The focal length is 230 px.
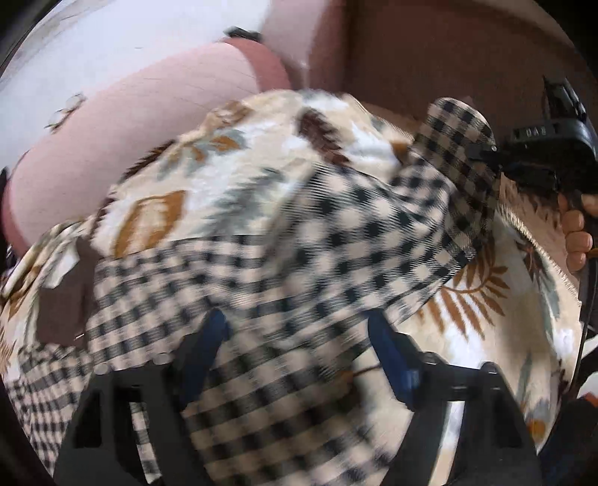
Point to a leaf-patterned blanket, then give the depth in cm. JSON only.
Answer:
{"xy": [232, 180], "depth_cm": 28.9}

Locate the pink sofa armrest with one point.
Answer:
[112,123]

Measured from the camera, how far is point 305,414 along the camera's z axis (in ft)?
0.418

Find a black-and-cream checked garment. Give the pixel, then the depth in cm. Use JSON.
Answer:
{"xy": [299, 239], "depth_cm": 15.0}

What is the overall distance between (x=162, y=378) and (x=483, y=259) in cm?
28.2

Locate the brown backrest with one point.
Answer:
(430, 49)

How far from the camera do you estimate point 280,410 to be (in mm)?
128

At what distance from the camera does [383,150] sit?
28.1cm

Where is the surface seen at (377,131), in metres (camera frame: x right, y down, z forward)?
(0.133, -0.201, 0.334)

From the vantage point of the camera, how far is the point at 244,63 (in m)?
0.363

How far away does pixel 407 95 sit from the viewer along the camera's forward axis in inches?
15.16

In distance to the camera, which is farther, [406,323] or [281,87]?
[281,87]

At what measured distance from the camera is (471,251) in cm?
16.7

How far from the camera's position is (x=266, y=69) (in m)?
0.391

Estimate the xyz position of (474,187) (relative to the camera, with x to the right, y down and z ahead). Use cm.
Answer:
(17.6, -6.3, 17.5)

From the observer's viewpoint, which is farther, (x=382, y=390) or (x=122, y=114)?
(x=122, y=114)

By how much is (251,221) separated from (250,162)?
0.405 ft

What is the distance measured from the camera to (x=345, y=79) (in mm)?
486

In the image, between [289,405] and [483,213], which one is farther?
[483,213]

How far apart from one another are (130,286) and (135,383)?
164mm

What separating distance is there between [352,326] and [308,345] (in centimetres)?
3.3
